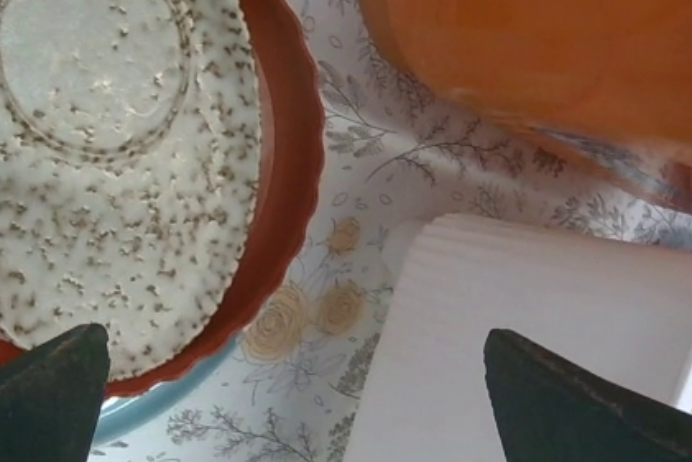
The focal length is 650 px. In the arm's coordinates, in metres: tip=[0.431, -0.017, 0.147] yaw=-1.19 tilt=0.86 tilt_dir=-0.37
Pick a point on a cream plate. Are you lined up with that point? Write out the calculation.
Cream plate: pixel (92, 101)
Where the gripper would land if lowered straight down: (111, 245)
Offset right in the image ≈ -0.002 m
Offset up in the image ≈ 0.051 m
Image right, in the arm's axes = (cos(yaw), sin(yaw)) = (cos(-1.19), sin(-1.19)) = (0.372, -0.928)
Image up, in the arm's axes = (-sin(yaw), cos(yaw)) = (0.928, 0.372)
Move = offset right · image right + offset up · image up = -0.002 · (0.372, -0.928) + 0.051 · (0.928, 0.372) = (0.047, 0.021) m
New position = tip + move = (0.431, -0.017) + (0.047, 0.021) = (0.478, 0.004) m
Distance to move = √(0.047² + 0.021²) = 0.051 m
Lined up (within 0.02 m)? 0.051 ≥ 0.02, so no
